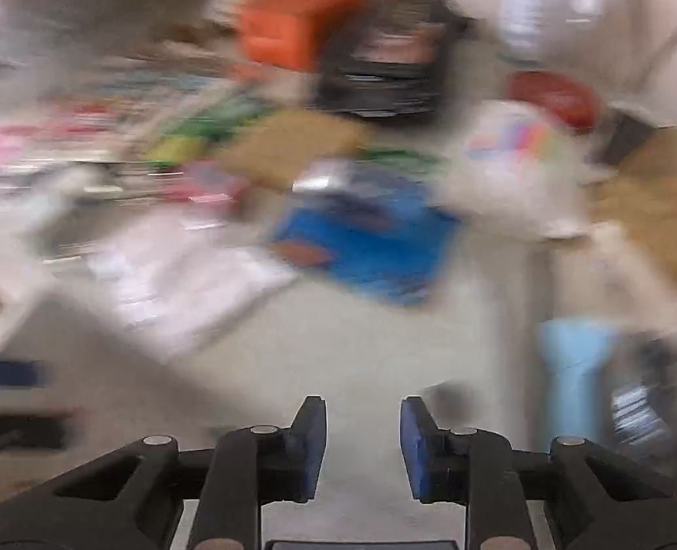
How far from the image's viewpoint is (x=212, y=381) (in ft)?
0.629

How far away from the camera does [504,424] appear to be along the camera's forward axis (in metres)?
0.176

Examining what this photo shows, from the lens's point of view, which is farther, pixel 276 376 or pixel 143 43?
pixel 143 43

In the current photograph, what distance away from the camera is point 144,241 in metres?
0.234

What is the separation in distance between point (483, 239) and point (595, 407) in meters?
0.103

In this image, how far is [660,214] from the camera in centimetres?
23.8

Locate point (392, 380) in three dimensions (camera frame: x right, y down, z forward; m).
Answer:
(0.021, 0.042, 0.191)

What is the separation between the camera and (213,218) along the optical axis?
0.249 m

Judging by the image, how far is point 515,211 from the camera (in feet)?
0.788

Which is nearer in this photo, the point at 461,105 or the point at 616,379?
the point at 616,379

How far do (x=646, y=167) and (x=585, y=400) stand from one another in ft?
0.594

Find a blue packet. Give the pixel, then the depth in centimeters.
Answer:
(367,234), 23.8 centimeters

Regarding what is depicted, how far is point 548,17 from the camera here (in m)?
0.320

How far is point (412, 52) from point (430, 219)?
13.8cm

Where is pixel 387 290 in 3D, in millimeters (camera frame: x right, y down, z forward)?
(22, 7, 217)

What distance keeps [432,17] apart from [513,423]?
0.288 metres

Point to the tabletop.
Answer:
(367,352)

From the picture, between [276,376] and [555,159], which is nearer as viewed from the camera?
[276,376]

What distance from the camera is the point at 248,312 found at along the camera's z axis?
21.4 centimetres
